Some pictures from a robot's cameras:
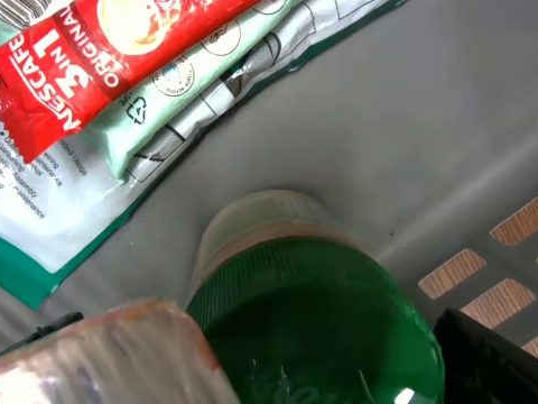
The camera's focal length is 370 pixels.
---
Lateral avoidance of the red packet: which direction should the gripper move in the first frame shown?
right
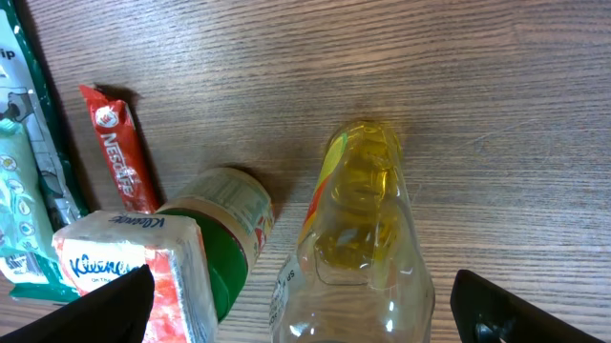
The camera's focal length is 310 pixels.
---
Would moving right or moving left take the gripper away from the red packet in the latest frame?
right
